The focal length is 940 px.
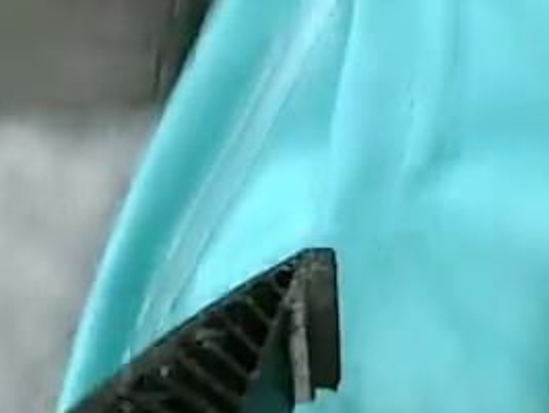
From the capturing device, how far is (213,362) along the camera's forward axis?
0.110m

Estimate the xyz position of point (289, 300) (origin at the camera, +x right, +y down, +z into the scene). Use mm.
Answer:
(2, 12, 121)

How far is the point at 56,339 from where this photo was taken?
0.166m

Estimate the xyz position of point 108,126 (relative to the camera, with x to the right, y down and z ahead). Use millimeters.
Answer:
(-29, -14, 165)

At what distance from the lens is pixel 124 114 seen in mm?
165

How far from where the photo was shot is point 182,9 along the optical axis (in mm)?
164

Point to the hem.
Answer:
(356, 9)

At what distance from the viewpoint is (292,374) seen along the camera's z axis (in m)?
0.123

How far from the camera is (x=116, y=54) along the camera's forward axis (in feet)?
0.537

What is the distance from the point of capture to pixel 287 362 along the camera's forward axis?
12.1 centimetres

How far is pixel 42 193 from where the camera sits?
0.166 metres
